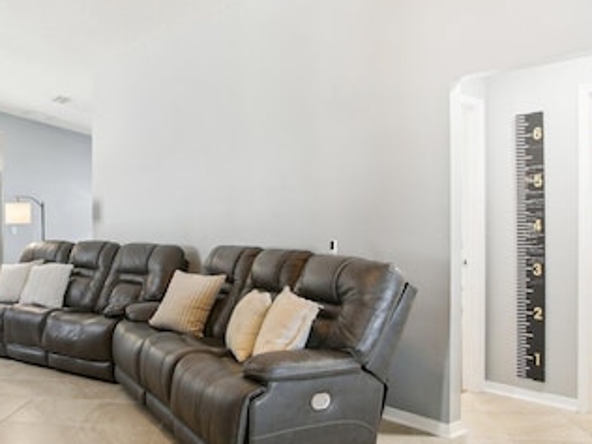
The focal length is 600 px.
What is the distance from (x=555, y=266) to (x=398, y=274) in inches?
61.5

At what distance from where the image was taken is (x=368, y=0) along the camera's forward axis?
3.72 metres

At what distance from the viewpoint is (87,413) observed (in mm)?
3479

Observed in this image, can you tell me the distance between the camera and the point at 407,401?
3.59 meters

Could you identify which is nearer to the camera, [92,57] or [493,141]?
[493,141]

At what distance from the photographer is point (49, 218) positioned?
28.5 ft

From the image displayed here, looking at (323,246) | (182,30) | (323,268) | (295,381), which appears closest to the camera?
(295,381)

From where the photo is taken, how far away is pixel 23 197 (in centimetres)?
837

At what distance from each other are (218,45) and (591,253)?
296cm

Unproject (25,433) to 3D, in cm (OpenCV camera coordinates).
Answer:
(-148, 117, 307)

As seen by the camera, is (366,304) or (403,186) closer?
(366,304)

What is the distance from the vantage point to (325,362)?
2.67 m

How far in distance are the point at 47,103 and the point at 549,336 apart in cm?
630

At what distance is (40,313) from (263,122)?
230 cm

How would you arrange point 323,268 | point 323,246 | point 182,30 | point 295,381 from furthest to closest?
point 182,30, point 323,246, point 323,268, point 295,381

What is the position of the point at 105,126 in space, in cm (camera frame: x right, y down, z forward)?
(-199, -100, 602)

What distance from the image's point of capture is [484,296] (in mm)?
4420

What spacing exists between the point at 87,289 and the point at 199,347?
197 cm

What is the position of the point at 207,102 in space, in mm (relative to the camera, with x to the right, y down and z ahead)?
(-739, -978, 4845)

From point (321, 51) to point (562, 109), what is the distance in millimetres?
1533

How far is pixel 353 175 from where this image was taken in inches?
149

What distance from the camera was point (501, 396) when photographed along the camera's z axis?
433 centimetres

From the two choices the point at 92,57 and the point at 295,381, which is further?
the point at 92,57
